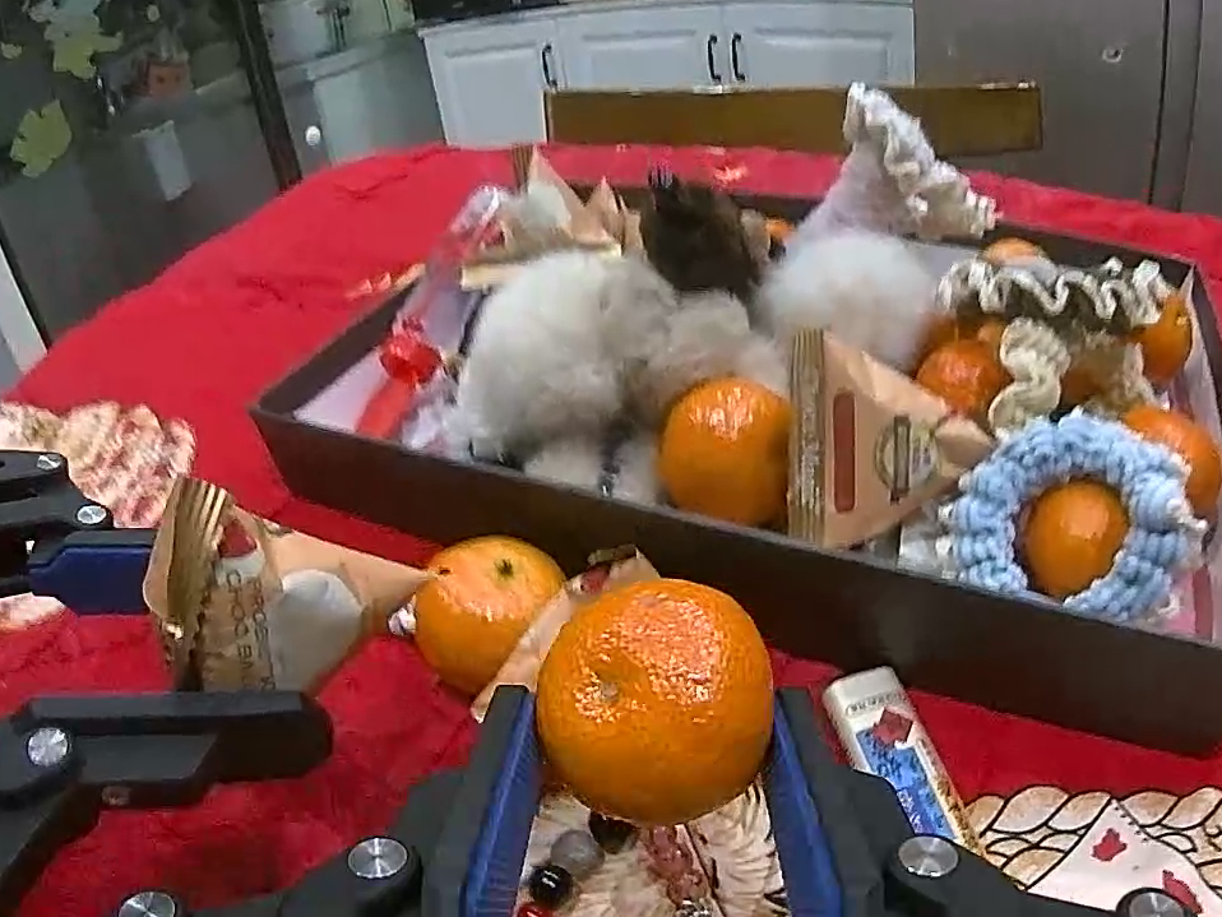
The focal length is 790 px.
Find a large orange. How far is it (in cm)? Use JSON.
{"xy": [655, 686], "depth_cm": 10.5}
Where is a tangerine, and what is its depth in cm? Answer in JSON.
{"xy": [726, 432], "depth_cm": 20.4}
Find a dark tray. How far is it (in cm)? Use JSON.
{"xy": [1172, 691], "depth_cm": 14.3}
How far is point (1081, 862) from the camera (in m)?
0.140
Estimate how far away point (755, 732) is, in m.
0.107
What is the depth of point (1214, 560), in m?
0.181
